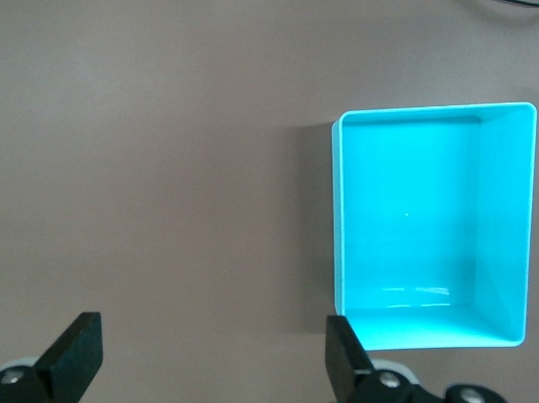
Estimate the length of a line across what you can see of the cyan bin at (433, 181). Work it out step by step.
Actual size ≈ 25.1 cm
Edge pixels: (334, 227), (530, 224)
Apparent size = sqrt((530 - 334)^2 + (227 - 224)^2) = 196 px
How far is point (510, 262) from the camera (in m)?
0.523
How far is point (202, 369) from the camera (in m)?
0.632
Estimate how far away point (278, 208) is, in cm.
59.2
